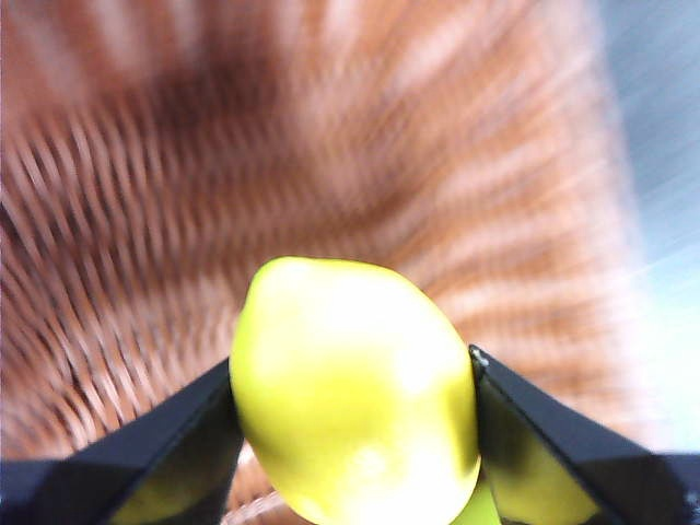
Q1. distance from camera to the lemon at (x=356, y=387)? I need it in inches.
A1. 3.8 in

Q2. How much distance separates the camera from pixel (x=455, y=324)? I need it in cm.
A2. 19.9 cm

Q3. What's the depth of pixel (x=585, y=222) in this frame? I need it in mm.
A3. 166 mm

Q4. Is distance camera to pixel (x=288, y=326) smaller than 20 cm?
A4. Yes

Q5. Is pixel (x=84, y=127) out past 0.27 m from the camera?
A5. No

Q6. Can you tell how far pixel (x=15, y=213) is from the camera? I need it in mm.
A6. 159 mm

